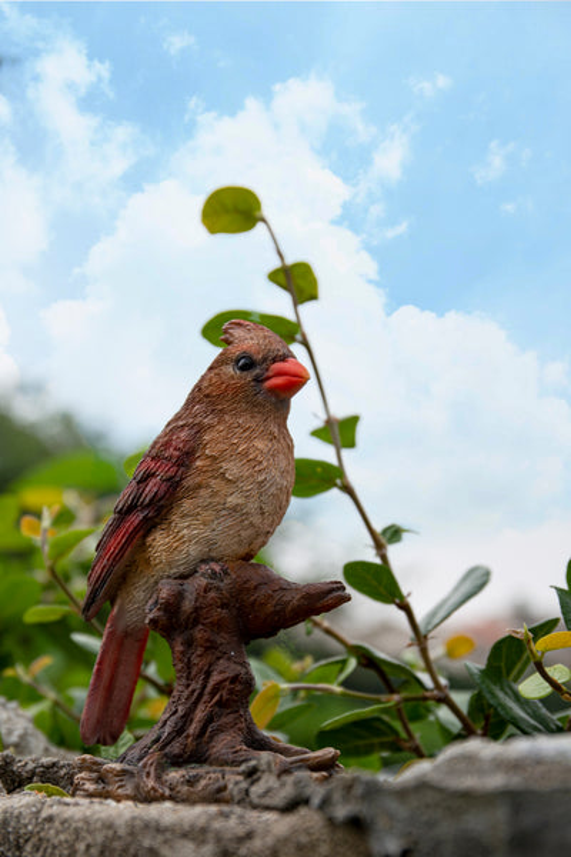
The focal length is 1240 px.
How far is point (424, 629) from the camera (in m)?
0.45
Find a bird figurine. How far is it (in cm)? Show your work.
Location: (191, 503)
Opposite edges: (83, 740), (280, 340)
Span in the image = √((280 - 83)² + (740 - 340)²) = 446 px
Physical span ≈ 14.7 cm
Depth = focal length · physical span / span in the image = 1240 · 14.7 / 446 = 40.9 cm
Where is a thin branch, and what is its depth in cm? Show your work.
Location: (371, 529)
Opposite edges: (264, 220), (466, 730)
Span in the image = √((466 - 264)² + (730 - 220)²) = 549 px
Physical span ≈ 19.8 cm
Depth = focal length · physical span / span in the image = 1240 · 19.8 / 549 = 44.7 cm
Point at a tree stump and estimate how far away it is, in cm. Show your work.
Location: (211, 682)
Opposite edges: (149, 799), (271, 573)
Span in the image = √((271 - 149)² + (799 - 573)²) = 257 px
Physical span ≈ 7.9 cm
Depth = focal length · physical span / span in the image = 1240 · 7.9 / 257 = 38.1 cm
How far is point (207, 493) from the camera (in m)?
0.40
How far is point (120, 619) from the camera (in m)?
0.42
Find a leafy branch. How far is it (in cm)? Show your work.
Location: (323, 474)
Opposite edges: (233, 187), (468, 732)
Span in the image = √((468 - 233)² + (732 - 187)²) = 594 px
Physical span ≈ 20.8 cm
Depth = focal length · physical span / span in the image = 1240 · 20.8 / 594 = 43.4 cm
